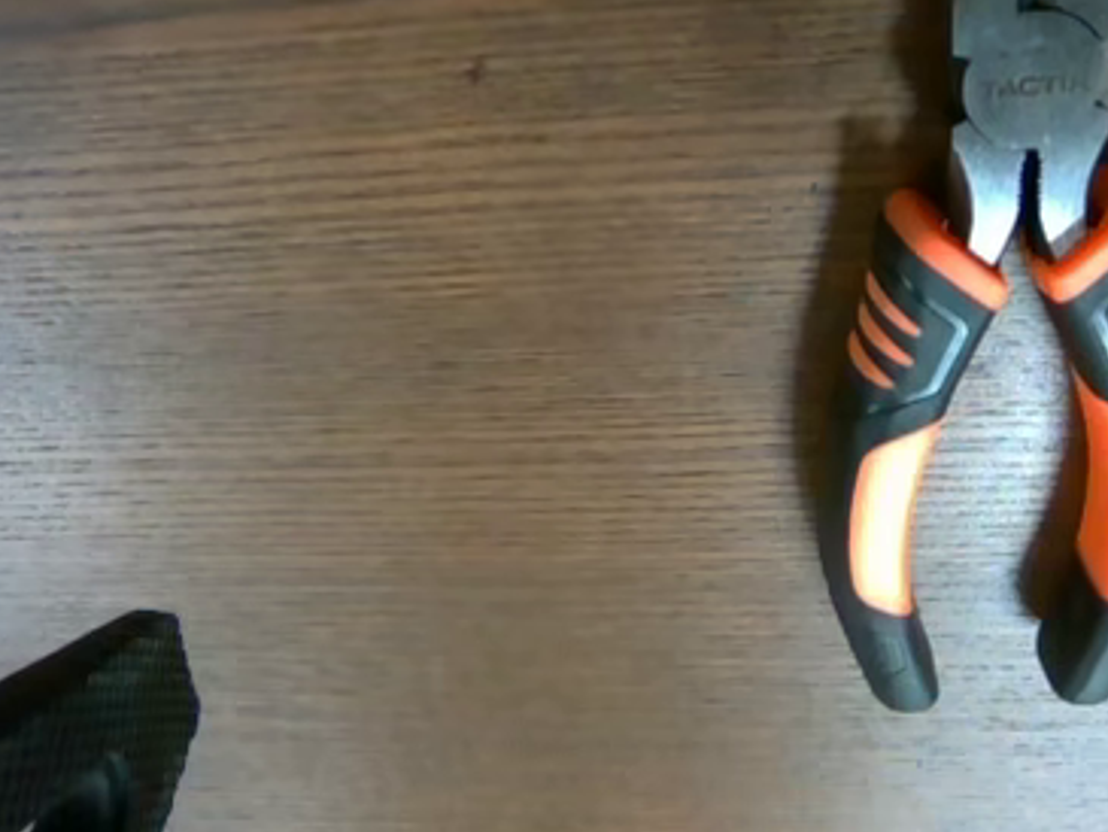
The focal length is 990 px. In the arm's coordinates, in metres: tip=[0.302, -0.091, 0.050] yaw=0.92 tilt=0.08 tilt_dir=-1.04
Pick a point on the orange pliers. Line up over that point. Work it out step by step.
Orange pliers: pixel (1042, 189)
Where the gripper would land: (679, 342)
Gap right in the image ≈ 0.044 m
Gap up in the image ≈ 0.031 m
Image right, in the arm's axes = (cos(yaw), sin(yaw)) = (cos(0.92), sin(0.92)) = (0.606, 0.796)
Image up, in the arm's axes = (-sin(yaw), cos(yaw)) = (-0.796, 0.606)
Move = gap right · image right + gap up · image up = 0.044 · (0.606, 0.796) + 0.031 · (-0.796, 0.606) = (0.002, 0.054) m
Target = tip + move = (0.302, -0.091) + (0.002, 0.054) = (0.304, -0.037) m
Length of the move = √(0.002² + 0.054²) = 0.054 m
Lined up already (within 0.02 m)? 0.054 ≥ 0.02, so no
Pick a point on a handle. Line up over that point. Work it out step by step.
Handle: pixel (933, 289)
Where the gripper would land: (679, 342)
Gap right in the image ≈ 0.032 m
Gap up in the image ≈ 0.018 m
Image right, in the arm's axes = (cos(yaw), sin(yaw)) = (cos(0.92), sin(0.92)) = (0.606, 0.796)
Image up, in the arm's axes = (-sin(yaw), cos(yaw)) = (-0.796, 0.606)
Move = gap right · image right + gap up · image up = 0.032 · (0.606, 0.796) + 0.018 · (-0.796, 0.606) = (0.005, 0.036) m
Target = tip + move = (0.302, -0.091) + (0.005, 0.036) = (0.307, -0.055) m
Length of the move = √(0.005² + 0.036²) = 0.036 m
Lined up already (within 0.02 m)? 0.036 ≥ 0.02, so no
